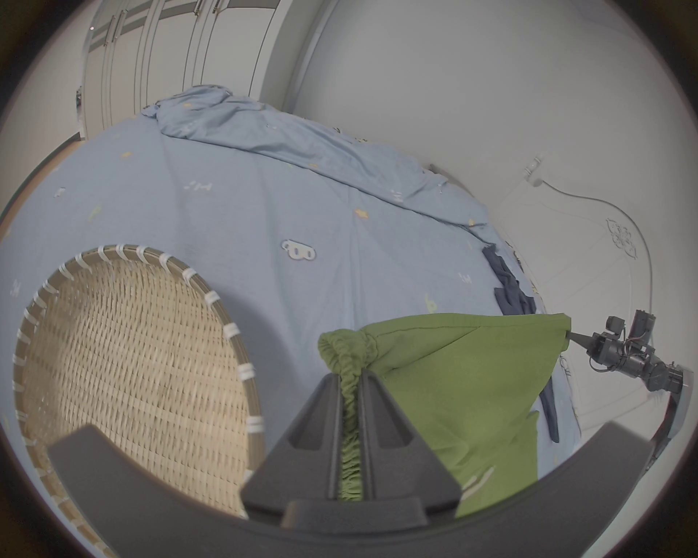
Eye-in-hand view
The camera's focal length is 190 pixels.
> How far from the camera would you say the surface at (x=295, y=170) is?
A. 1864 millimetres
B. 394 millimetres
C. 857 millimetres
B
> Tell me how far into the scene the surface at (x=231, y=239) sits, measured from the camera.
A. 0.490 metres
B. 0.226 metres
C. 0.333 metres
B
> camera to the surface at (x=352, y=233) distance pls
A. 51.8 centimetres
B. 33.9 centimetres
B
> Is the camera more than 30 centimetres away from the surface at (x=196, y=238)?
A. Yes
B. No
B
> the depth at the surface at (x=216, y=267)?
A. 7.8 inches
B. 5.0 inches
A
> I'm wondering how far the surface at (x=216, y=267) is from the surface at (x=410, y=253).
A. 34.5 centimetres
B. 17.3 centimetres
A
